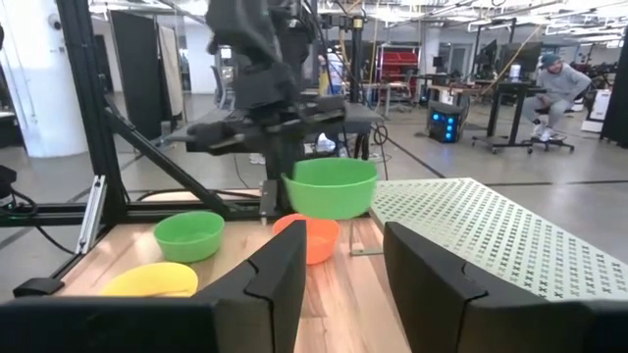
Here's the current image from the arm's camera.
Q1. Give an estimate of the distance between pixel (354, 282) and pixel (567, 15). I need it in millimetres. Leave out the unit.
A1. 5752

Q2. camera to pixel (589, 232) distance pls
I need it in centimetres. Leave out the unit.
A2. 226.1

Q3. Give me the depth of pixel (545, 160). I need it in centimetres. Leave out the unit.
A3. 392.8

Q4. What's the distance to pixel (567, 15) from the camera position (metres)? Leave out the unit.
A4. 4.407

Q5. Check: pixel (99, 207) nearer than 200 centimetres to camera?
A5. yes

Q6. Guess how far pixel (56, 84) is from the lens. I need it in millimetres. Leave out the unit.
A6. 3436

